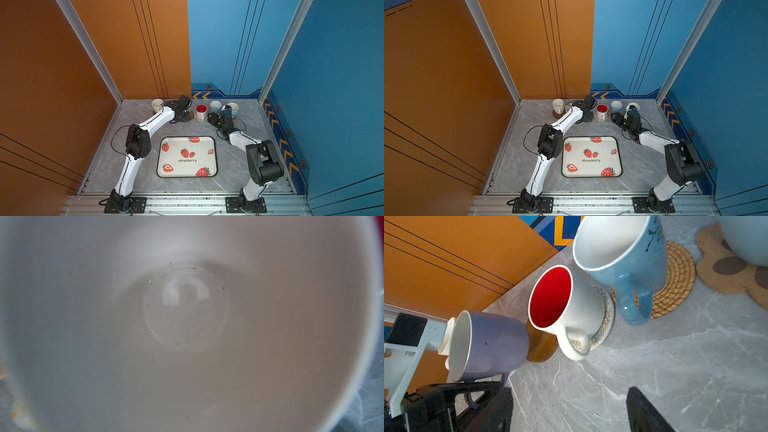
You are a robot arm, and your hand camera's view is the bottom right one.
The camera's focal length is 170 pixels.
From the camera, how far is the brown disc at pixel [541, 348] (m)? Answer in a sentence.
The camera is 0.310 metres from the brown disc at pixel [541, 348].
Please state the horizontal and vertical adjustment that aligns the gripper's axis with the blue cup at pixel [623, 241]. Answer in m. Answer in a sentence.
Translate 0.065 metres to the right and 0.056 metres up.
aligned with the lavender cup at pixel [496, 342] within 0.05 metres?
no
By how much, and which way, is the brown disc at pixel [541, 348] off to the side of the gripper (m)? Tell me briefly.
Approximately 0.053 metres to the left.
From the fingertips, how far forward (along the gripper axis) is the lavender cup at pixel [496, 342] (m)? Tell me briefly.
Approx. 0.118 metres.
